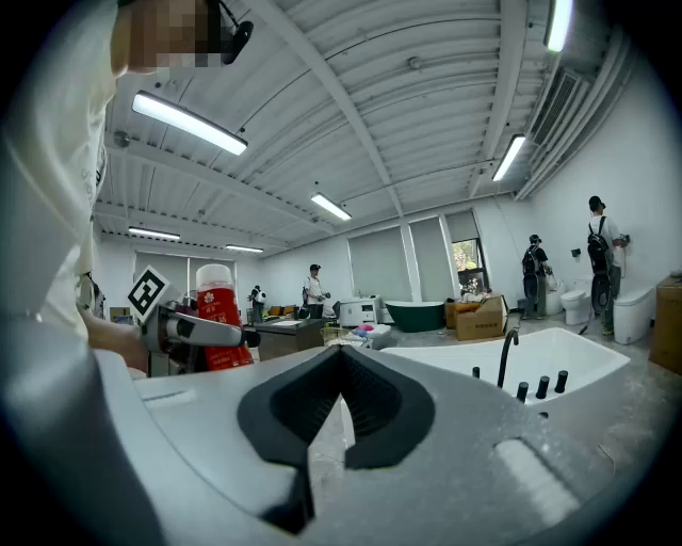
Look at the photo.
How much farther into the scene does the point at (417, 262) lie than the point at (210, 175)? Give it in centimeters. Return JSON.
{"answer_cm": 205}
How far does the point at (224, 196) sit from the point at (417, 262)? Give it in centimeters. Return JSON.
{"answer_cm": 420}
Less than 600 cm between the lens and the point at (301, 214)? Return JSON.
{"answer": true}
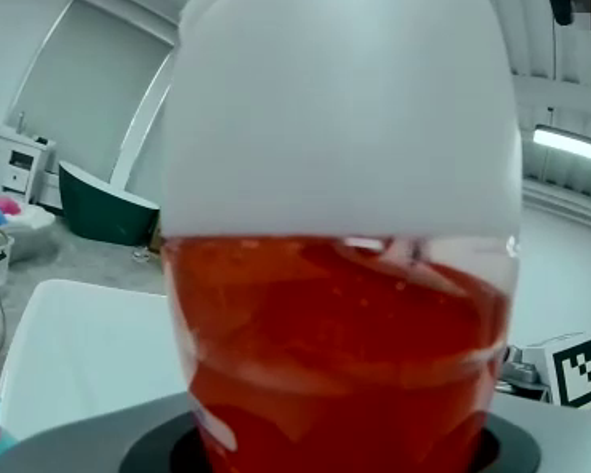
How much farther into the scene does the point at (138, 206) lie than the point at (519, 114)? Give it in centimeters. Return JSON.
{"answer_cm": 93}
How far does the point at (519, 114) sit from the point at (157, 243)? Give it in centimeters. Return JSON.
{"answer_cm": 399}
Less than 400 cm between the lens and the point at (149, 262)? Return JSON.
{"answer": true}
